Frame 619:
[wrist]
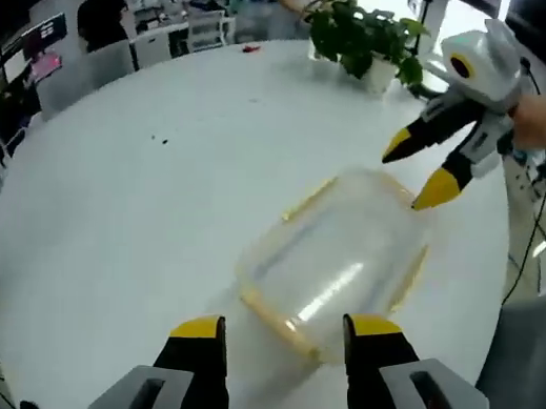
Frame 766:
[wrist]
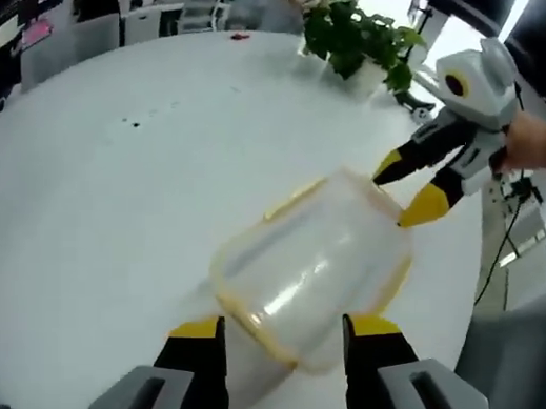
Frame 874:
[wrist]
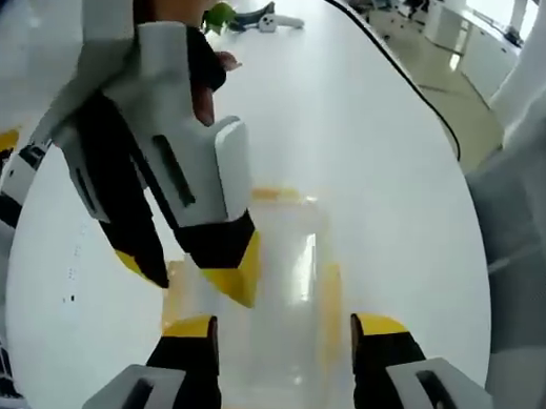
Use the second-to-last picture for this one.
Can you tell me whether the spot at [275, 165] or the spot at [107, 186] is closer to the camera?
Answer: The spot at [107, 186].
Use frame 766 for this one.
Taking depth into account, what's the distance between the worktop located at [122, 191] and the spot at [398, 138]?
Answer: 56.1 cm or so.
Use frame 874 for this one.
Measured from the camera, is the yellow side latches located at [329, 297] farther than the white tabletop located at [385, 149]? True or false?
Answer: False.
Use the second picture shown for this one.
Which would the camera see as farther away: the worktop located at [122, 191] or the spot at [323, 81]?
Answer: The spot at [323, 81] is further.
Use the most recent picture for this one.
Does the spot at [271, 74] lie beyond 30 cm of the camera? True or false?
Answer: True.
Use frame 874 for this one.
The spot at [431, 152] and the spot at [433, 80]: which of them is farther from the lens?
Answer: The spot at [433, 80] is further.
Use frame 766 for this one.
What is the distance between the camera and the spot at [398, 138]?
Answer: It's roughly 46.8 cm from the lens.
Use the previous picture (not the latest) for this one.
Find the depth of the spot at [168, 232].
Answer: Maybe 20.7 cm.
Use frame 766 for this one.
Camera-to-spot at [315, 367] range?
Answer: I'd say 16.1 cm.
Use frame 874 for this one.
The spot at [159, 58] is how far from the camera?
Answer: I'd estimate 4.4 cm.
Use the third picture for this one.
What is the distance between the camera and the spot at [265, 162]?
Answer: Approximately 27.7 cm.
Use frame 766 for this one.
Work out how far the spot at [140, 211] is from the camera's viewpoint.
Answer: About 21.2 cm from the camera.
